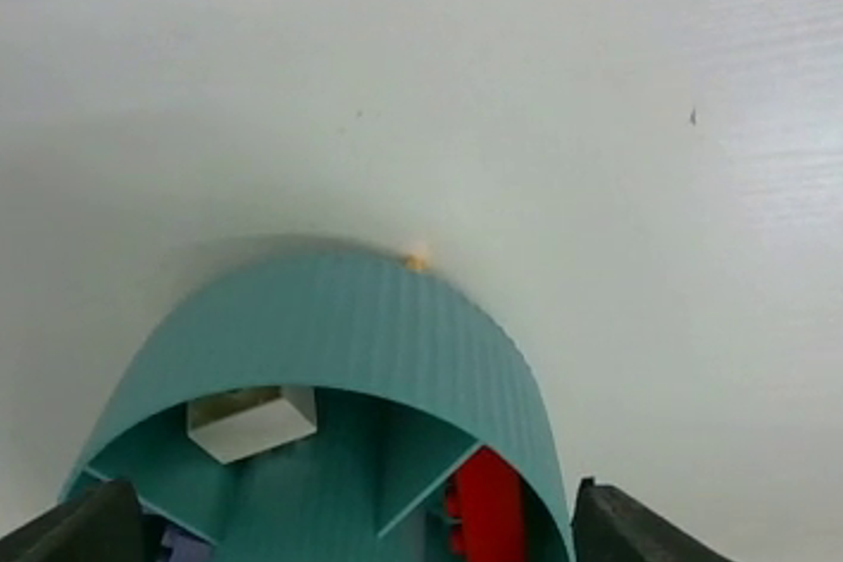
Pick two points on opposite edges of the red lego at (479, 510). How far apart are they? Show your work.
Actual size ≈ 2.3 cm
Edge pixels: (449, 513), (520, 507)
Size in the image = √((520 − 449)² + (513 − 507)²) = 71 px
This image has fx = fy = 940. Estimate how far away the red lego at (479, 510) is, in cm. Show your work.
Depth = focal length × actual size ÷ size in the image = 940 × 2.3 ÷ 71 = 30.5 cm
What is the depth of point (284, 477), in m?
0.26
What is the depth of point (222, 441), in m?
0.26
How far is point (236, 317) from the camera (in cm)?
25.2
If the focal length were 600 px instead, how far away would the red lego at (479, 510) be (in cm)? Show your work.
Depth = focal length × actual size ÷ size in the image = 600 × 2.3 ÷ 71 = 19.4 cm
